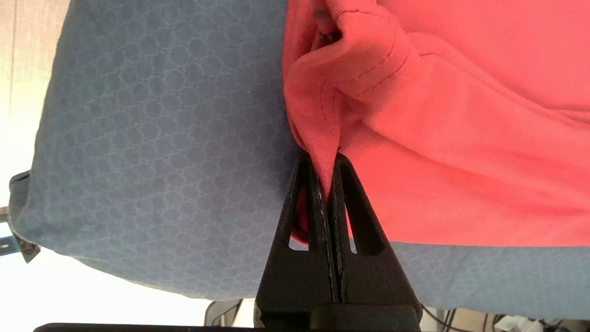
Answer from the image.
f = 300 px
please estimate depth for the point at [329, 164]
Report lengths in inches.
About 4.2 inches

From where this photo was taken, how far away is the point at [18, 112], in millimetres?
About 594 millimetres

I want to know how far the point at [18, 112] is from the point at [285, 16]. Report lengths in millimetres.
About 735 millimetres

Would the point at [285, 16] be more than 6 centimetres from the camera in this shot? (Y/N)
Y

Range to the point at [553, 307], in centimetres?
About 24.5 centimetres

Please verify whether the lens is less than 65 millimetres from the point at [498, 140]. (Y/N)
N

